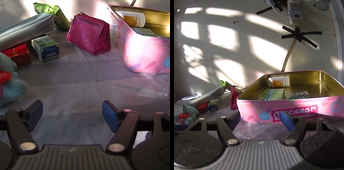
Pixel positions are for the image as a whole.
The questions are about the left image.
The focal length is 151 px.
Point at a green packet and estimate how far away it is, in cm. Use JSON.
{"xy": [62, 20], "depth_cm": 39.4}
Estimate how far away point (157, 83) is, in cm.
23.3
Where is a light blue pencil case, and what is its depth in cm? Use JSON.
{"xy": [11, 35], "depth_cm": 28.3}
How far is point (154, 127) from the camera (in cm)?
7.3
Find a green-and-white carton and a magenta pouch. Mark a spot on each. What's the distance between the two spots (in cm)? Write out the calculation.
Green-and-white carton: pixel (46, 48), depth ≈ 28.0 cm
Magenta pouch: pixel (89, 37), depth ≈ 30.6 cm
Gap across the image ≈ 8.8 cm
Depth gap = 30.6 - 28.0 = 2.6 cm
Straight-line distance = √(gap across the image² + depth gap²) = √(8.8² + 2.6²) = 9.2 cm
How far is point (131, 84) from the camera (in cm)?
23.5
